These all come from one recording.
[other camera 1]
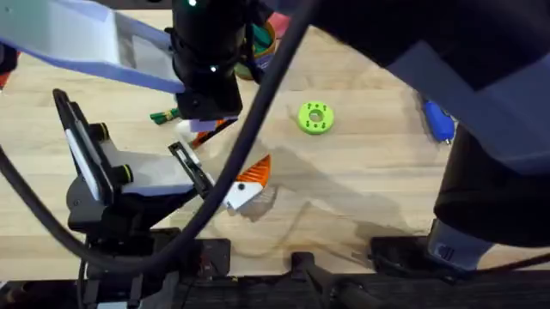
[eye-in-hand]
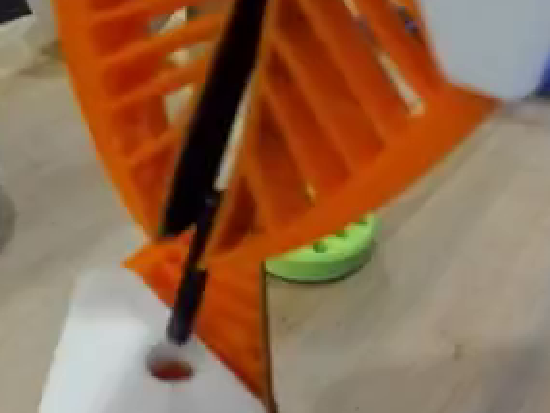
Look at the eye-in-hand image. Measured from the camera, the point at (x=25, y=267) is 41.4 centimetres away.
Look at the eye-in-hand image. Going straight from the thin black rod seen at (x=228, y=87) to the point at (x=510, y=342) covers 30.2 centimetres.
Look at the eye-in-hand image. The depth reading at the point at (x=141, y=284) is 13.5 centimetres.
